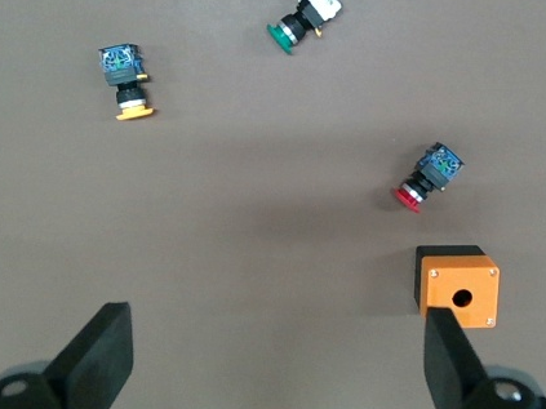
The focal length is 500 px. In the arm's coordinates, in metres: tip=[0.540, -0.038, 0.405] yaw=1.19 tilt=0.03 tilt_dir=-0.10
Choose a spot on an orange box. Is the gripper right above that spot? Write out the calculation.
Orange box: at (457, 278)
Going straight down, the gripper lands at: (299, 134)
Error right in the image ≈ 0.168 m
Error up in the image ≈ -0.148 m
Image right, in the arm's axes = (cos(yaw), sin(yaw)) = (cos(1.19), sin(1.19)) = (0.372, 0.928)
Image up, in the arm's axes = (-sin(yaw), cos(yaw)) = (-0.928, 0.372)
Move = error right * image right + error up * image up = 0.168 * (0.372, 0.928) + (-0.148) * (-0.928, 0.372) = (0.200, 0.101) m
Target = tip + move = (0.540, -0.038) + (0.200, 0.101) = (0.740, 0.063) m
Distance to move = sqrt(0.200^2 + 0.101^2) = 0.224 m
Lined up (within 0.02 m)? 0.224 >= 0.02, so no
